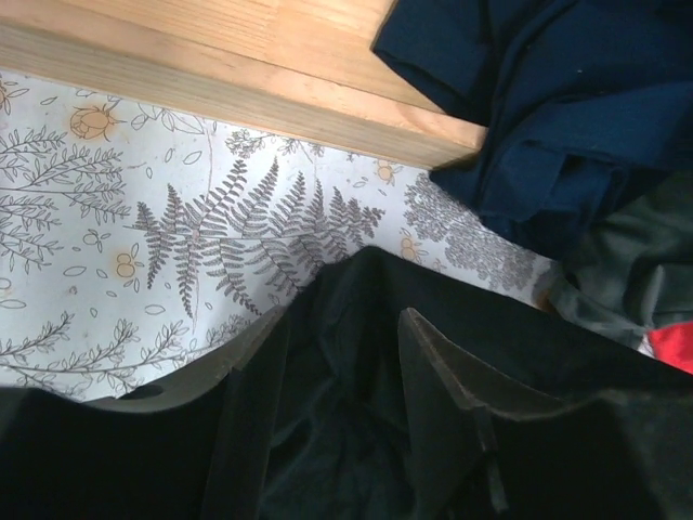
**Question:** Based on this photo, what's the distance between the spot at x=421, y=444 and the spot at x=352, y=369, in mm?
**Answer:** ~136 millimeters.

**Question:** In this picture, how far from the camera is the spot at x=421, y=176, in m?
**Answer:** ~0.313 meters.

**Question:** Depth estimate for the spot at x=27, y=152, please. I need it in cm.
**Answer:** ~22.0 centimeters.

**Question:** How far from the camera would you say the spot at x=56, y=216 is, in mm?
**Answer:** ~223 millimeters.

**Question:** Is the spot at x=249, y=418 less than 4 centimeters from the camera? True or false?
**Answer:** False.

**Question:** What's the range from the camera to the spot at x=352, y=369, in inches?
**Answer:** ~9.5 inches.

